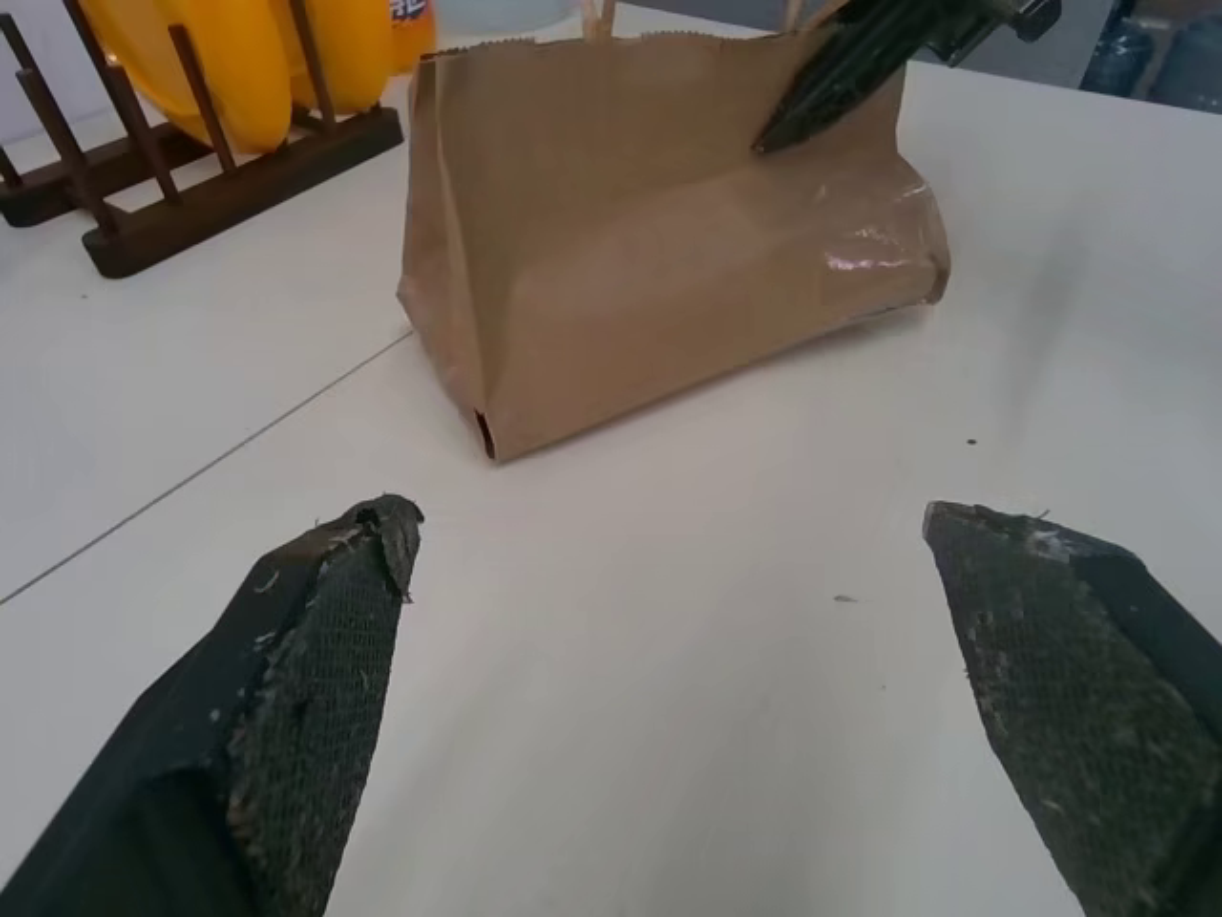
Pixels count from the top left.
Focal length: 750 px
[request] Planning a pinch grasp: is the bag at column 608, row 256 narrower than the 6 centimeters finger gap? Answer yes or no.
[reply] No
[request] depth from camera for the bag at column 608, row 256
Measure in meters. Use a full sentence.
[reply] The bag at column 608, row 256 lies at roughly 0.274 meters from the camera.
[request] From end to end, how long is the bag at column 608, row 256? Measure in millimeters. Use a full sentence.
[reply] At full length, the bag at column 608, row 256 measures close to 211 millimeters.
